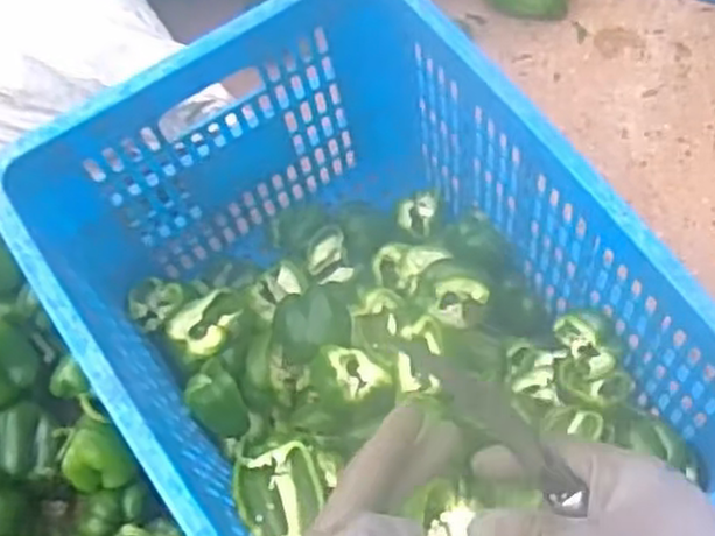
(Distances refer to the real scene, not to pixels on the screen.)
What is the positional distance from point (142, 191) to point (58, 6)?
187 mm

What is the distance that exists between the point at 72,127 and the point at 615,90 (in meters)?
0.59

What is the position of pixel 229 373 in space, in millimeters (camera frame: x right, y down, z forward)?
(-104, 91, 786)

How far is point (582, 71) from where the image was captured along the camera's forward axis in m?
1.00

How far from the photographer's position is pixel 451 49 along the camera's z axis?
686 mm

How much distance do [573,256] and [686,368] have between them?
0.15 m

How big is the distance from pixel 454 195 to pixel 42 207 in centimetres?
37.5

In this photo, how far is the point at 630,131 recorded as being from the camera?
3.140 feet

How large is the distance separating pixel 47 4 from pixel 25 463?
39.6 centimetres

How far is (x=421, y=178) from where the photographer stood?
926 millimetres

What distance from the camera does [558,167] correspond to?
0.64 metres

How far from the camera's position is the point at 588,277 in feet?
2.30

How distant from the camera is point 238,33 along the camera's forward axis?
718mm

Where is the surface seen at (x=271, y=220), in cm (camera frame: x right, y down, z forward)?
(-8.2, -4.8, 93.9)

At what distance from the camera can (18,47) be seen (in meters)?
0.79

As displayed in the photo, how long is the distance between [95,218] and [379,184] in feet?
0.98

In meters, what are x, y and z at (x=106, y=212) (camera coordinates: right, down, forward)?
(-0.201, -0.046, 0.781)

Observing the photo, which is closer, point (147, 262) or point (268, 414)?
point (268, 414)

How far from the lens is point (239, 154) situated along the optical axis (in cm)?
82.7
